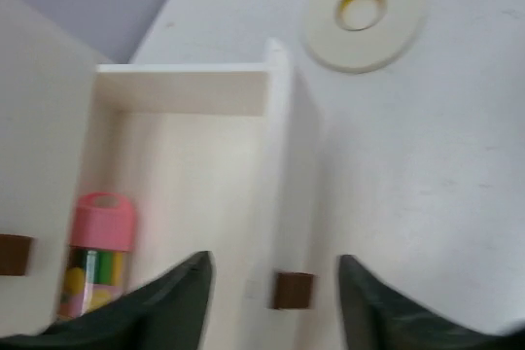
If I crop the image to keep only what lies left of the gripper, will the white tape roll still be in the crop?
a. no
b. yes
a. no
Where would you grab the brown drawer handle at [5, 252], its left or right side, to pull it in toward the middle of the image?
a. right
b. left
a. right
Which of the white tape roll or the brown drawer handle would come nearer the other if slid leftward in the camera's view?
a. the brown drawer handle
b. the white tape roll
b. the white tape roll
